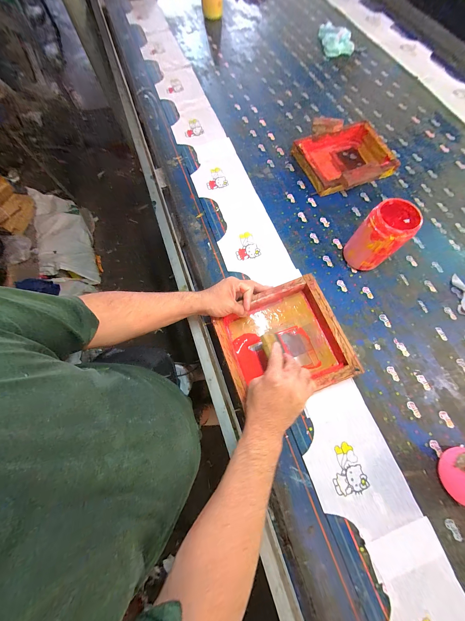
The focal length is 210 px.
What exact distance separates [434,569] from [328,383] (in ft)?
1.114

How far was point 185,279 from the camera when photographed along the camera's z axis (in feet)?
1.882

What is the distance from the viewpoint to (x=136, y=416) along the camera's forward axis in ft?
0.989

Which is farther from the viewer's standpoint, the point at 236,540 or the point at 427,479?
the point at 427,479

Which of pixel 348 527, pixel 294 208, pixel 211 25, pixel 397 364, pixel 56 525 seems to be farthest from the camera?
pixel 211 25

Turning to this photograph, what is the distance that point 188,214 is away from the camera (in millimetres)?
633

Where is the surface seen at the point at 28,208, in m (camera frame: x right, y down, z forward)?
(-1.470, -0.732, 1.549)

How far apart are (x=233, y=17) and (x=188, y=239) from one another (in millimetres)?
1300

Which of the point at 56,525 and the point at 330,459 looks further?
the point at 330,459

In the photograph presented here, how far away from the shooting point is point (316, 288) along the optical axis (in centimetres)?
49.5

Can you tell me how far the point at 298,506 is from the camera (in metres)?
0.412

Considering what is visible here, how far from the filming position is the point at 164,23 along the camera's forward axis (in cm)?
110.0

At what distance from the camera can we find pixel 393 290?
542mm

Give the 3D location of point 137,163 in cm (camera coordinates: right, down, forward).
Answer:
(-90.2, -138.7, 203.5)

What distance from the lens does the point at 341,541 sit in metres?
0.391

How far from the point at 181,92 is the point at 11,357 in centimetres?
110.7

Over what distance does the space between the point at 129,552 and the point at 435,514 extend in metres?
0.529

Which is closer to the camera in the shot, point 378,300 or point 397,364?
point 397,364

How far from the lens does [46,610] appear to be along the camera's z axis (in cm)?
14.4

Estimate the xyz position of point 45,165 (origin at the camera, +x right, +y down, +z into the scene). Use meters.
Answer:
(-1.580, -1.222, 1.811)

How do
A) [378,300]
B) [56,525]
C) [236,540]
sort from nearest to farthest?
[56,525] < [236,540] < [378,300]

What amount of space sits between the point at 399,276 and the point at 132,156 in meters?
2.496

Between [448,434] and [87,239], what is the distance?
222.1 centimetres
